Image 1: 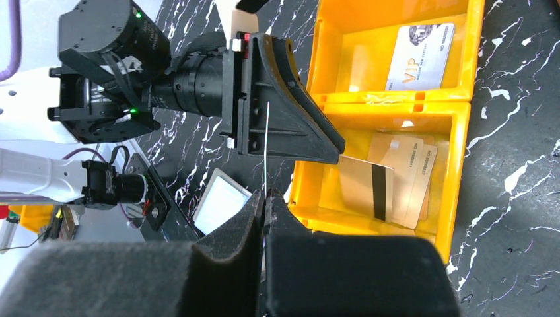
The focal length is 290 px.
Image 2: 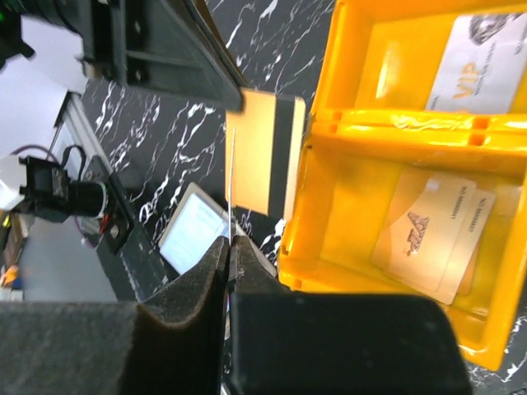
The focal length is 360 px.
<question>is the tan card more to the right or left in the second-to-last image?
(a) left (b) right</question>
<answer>b</answer>
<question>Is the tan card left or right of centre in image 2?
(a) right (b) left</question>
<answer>a</answer>
